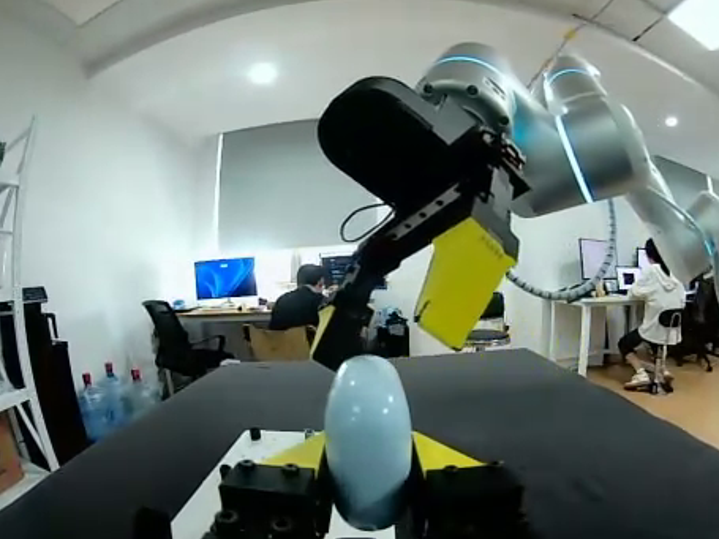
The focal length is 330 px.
distance from camera to the pale blue earbud case?
9cm
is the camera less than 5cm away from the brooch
Not in the image
Are the camera and the spot at pixel (x=291, y=84) less than 100cm apart?
No
